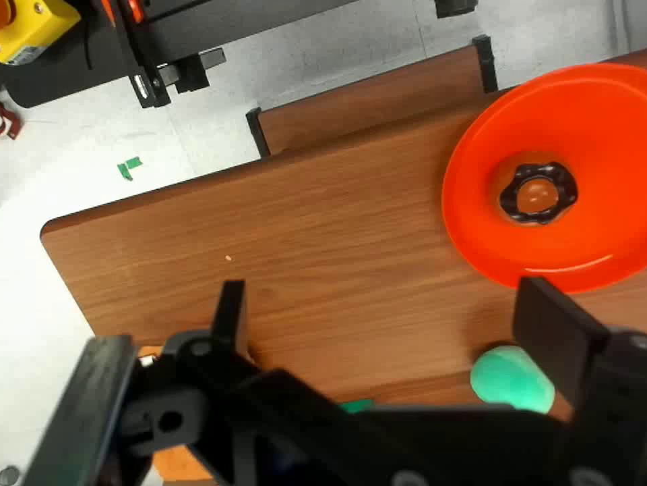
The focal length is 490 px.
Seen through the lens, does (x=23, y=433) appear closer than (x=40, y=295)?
No

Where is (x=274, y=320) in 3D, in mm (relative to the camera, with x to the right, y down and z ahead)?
(-50, 79, 499)

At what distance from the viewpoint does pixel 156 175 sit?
1.247 metres

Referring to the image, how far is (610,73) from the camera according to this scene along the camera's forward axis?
356 millimetres

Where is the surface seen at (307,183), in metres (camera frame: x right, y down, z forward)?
(-0.014, -0.051, 0.428)

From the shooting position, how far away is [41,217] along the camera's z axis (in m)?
1.333

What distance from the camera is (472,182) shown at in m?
0.408

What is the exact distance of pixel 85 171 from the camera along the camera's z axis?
1259 millimetres

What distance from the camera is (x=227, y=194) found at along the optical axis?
440 millimetres

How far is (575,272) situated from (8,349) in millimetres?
1727

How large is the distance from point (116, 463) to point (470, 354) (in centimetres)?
45.1

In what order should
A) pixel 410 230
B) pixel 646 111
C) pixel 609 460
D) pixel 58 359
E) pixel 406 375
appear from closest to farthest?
pixel 609 460 < pixel 646 111 < pixel 410 230 < pixel 406 375 < pixel 58 359

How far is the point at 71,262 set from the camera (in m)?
0.491

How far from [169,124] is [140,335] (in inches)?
30.85

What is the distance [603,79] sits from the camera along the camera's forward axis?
0.360m

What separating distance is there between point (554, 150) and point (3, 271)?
5.075ft

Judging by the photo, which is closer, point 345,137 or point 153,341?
point 345,137

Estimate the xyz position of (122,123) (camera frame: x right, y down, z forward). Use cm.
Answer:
(-49.3, -29.5, 119.3)

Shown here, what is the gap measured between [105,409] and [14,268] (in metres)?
1.595

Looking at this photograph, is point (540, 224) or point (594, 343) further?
point (540, 224)

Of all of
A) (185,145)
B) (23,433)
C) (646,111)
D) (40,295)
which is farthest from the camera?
(23,433)

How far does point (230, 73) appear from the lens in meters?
1.116

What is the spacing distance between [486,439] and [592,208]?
373 millimetres
